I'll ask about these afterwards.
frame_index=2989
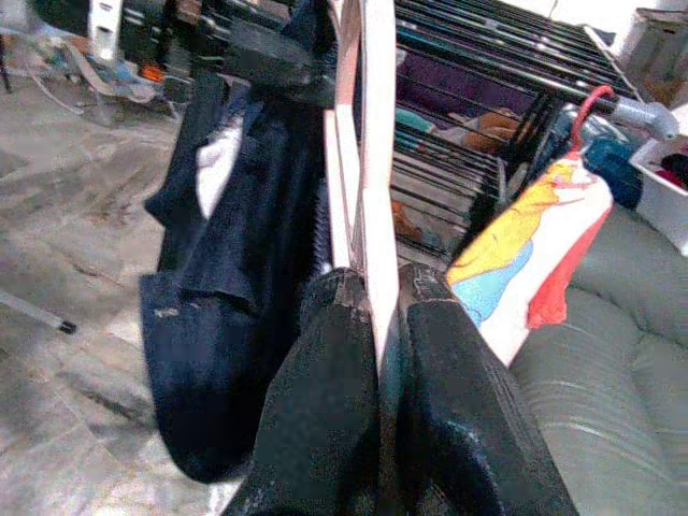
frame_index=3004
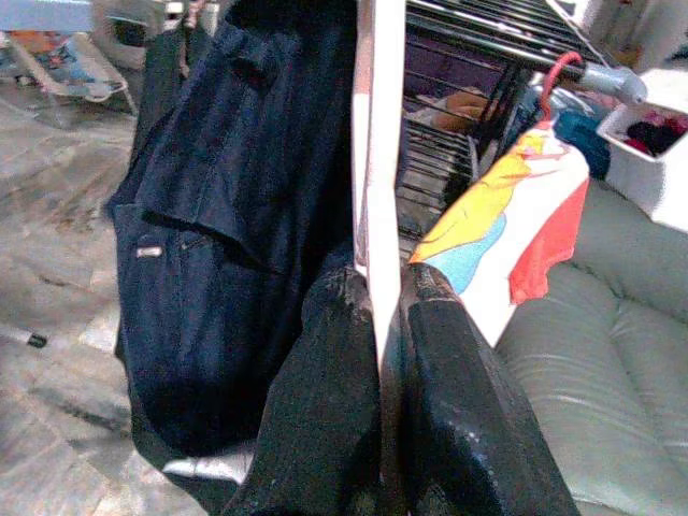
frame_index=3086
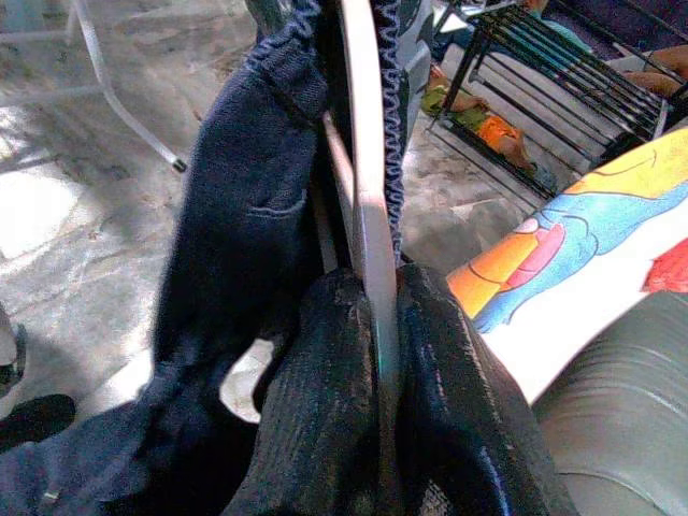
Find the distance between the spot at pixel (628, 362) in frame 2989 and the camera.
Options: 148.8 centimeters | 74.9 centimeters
74.9 centimeters
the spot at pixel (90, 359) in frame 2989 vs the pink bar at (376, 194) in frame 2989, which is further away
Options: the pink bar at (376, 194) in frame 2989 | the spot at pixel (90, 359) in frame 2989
the spot at pixel (90, 359) in frame 2989
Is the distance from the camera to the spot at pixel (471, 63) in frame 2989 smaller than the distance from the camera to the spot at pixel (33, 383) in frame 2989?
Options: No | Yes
Yes
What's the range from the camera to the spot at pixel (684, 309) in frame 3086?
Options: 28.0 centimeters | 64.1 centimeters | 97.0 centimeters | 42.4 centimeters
64.1 centimeters
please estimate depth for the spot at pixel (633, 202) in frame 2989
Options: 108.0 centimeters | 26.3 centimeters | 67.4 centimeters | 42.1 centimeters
108.0 centimeters
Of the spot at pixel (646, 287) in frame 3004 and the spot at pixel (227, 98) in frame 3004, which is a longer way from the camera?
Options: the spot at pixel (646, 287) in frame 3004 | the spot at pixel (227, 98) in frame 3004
the spot at pixel (646, 287) in frame 3004
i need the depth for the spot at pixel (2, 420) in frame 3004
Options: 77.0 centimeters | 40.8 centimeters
77.0 centimeters
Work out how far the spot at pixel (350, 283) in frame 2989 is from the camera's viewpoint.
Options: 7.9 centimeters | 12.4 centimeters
7.9 centimeters
